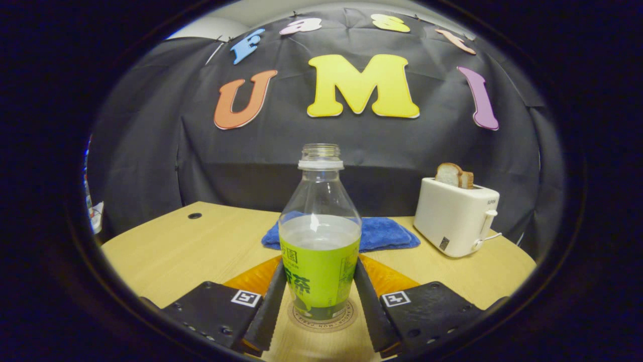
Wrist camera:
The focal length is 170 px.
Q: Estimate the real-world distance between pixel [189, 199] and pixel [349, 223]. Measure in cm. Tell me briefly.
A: roughly 101.8cm
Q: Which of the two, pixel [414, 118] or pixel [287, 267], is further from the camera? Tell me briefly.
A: Pixel [414, 118] is further.
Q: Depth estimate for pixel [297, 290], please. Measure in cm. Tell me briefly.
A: Close to 9.1cm.
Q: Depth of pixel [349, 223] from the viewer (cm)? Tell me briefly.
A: About 8.9cm.
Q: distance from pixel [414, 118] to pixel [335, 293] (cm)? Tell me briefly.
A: approx 52.0cm
